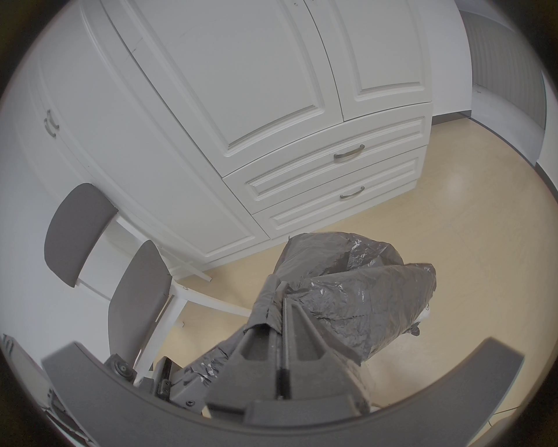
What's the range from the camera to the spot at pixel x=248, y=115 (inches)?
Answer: roughly 12.5 inches
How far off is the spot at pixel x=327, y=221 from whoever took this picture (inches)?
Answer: roughly 26.8 inches
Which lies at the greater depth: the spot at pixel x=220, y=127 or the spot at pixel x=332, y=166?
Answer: the spot at pixel x=332, y=166
